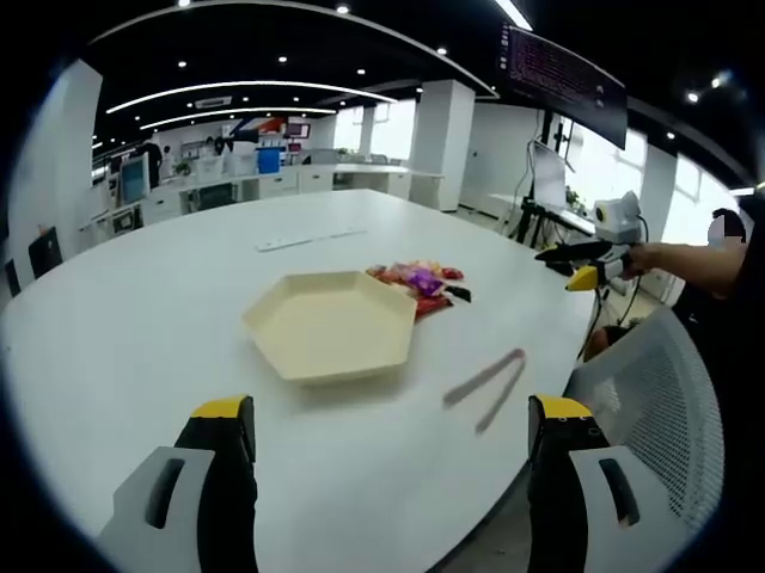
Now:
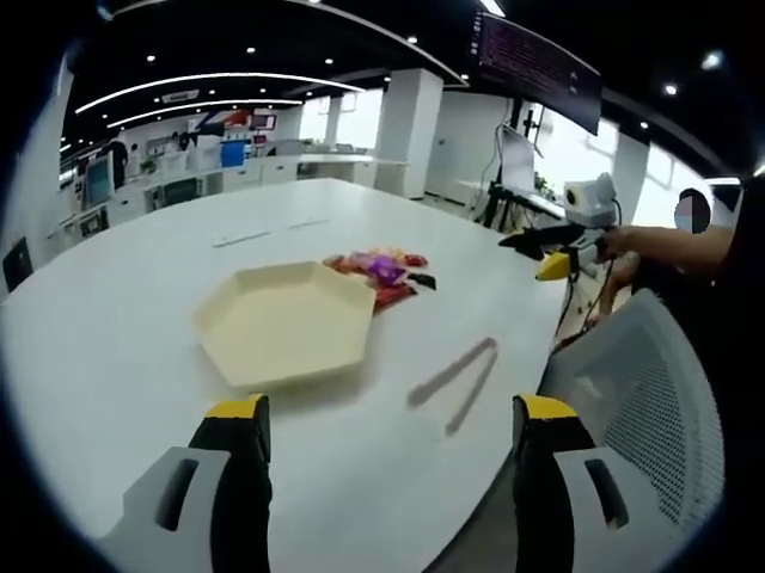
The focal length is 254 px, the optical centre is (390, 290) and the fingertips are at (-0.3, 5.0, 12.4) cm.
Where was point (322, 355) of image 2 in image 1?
[366, 356]
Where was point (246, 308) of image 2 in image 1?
[295, 310]
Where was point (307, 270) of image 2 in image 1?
[352, 278]
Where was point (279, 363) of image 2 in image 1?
[326, 362]
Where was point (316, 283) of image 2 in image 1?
[360, 291]
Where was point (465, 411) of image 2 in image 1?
[493, 413]
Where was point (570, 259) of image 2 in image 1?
[598, 272]
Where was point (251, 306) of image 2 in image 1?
[300, 308]
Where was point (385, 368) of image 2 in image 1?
[424, 371]
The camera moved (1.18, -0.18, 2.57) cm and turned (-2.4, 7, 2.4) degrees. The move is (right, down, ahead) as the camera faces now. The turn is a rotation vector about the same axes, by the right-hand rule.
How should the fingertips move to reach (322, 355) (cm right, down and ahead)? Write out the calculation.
Match in image 1: (366, 356)
Lens distortion: too large to triangulate
Estimated depth ≈ 24.0 cm
Right of the camera ≈ -6.8 cm
Down from the camera ≈ 6.5 cm
From the fingertips = (right, down, depth) - fingertips = (-6.8, 6.5, 24.0) - (-0.3, 5.0, 12.4) = (-6.5, 1.5, 11.6) cm
Is that point where the fingertips would close? no
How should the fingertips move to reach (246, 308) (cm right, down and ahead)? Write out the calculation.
Match in image 1: (295, 310)
Lens distortion: too large to triangulate
Estimated depth ≈ 27.7 cm
Right of the camera ≈ -17.8 cm
Down from the camera ≈ 2.3 cm
From the fingertips = (right, down, depth) - fingertips = (-17.8, 2.3, 27.7) - (-0.3, 5.0, 12.4) = (-17.5, -2.7, 15.3) cm
Is that point where the fingertips would close? no
